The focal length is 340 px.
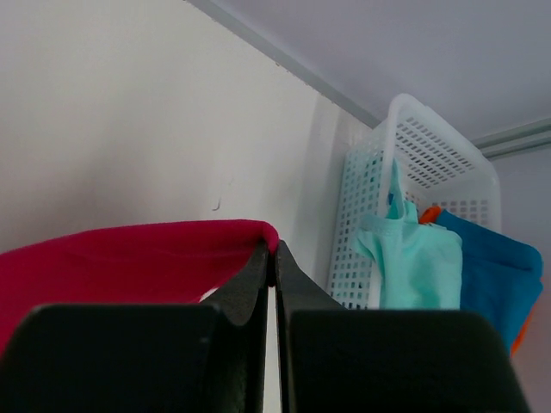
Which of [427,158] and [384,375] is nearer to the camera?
[384,375]

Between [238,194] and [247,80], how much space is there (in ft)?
0.44

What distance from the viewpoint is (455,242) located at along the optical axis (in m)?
0.44

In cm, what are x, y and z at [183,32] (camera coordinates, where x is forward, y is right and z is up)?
(35.0, -9.7, 18.2)

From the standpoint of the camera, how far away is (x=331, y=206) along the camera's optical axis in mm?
432

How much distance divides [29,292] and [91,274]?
0.168ft

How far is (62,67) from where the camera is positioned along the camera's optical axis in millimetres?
280

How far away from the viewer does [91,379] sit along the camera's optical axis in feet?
0.10

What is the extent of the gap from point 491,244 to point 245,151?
33.4 cm

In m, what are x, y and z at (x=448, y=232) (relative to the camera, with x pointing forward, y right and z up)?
(0.442, 0.227, -0.035)

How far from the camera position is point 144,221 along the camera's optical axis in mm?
300

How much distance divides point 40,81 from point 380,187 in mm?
310

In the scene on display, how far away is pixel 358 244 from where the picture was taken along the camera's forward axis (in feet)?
0.96

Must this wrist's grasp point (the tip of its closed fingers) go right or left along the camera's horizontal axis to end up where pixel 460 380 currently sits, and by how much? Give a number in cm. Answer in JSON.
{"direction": "right", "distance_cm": 1.9}

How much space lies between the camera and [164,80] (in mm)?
330

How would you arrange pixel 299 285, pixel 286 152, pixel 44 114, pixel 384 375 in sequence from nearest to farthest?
pixel 384 375 < pixel 299 285 < pixel 44 114 < pixel 286 152

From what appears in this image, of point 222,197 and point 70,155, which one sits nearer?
point 70,155

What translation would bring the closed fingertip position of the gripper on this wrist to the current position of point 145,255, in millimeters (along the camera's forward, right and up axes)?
(57, -78, -12)

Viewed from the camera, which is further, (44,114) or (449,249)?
(449,249)

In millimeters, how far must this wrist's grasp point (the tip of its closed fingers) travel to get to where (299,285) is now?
57

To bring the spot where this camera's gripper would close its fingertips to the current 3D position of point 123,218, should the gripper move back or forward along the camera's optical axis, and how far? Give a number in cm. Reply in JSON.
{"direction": "forward", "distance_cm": 14.1}

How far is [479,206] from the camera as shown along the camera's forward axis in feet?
1.62

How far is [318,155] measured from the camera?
17.04 inches

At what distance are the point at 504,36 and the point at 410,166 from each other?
0.19m

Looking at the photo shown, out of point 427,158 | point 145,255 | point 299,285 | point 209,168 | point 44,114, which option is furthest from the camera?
point 427,158

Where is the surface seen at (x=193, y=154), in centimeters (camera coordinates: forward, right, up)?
(33.6, -8.3, 5.2)

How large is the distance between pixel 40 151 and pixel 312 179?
279 mm
